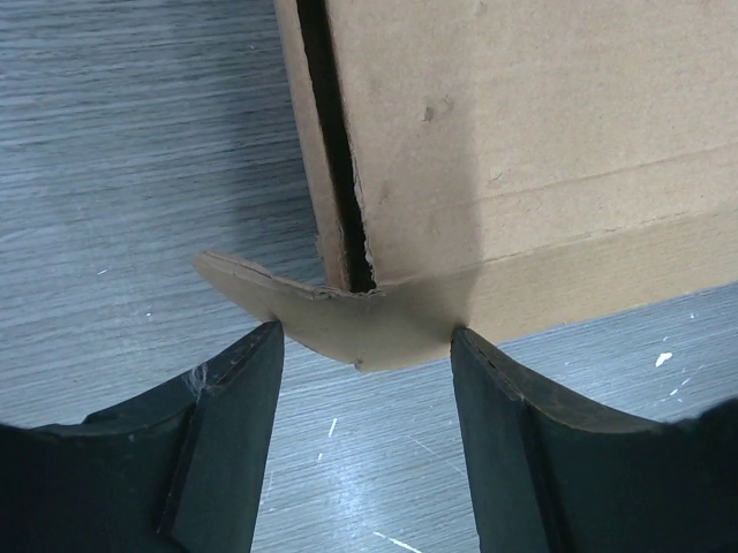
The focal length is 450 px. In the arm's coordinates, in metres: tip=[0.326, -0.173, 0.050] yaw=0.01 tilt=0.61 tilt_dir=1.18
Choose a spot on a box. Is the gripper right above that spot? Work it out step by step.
Box: at (521, 164)
Spot straight below the gripper: (362, 329)
Error right in the image ≈ 0.033 m
Error up in the image ≈ 0.056 m
Image right, in the arm's axes = (cos(yaw), sin(yaw)) = (cos(0.01), sin(0.01)) = (1.000, 0.010)
Image up, in the arm's axes = (-sin(yaw), cos(yaw)) = (-0.010, 1.000)
Move = error right × image right + error up × image up = 0.033 × (1.000, 0.010) + 0.056 × (-0.010, 1.000) = (0.032, 0.056) m
Target = tip + move = (0.326, -0.173) + (0.032, 0.056) = (0.358, -0.117) m
Length of the move = √(0.032² + 0.056²) = 0.064 m
Lined up (within 0.02 m)? 0.064 ≥ 0.02, so no
